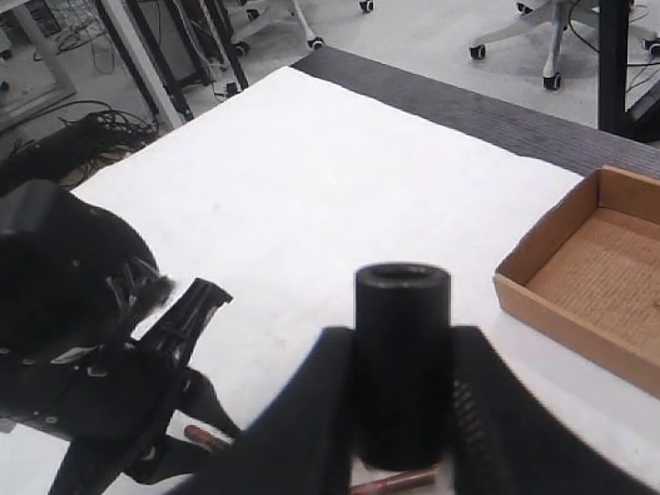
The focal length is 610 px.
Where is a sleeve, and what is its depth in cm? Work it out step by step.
Pixel: (401, 343)
Opposite edges: (401, 262), (401, 471)
Apparent size = 471 − 262 = 209 px
Physical size ≈ 3.6 cm
Distance from the camera = focal length × physical size ÷ apparent size = 610 × 3.6 ÷ 209 = 10.5 cm
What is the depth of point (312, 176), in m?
0.665
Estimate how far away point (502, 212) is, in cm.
56.3
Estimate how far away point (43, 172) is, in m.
1.867
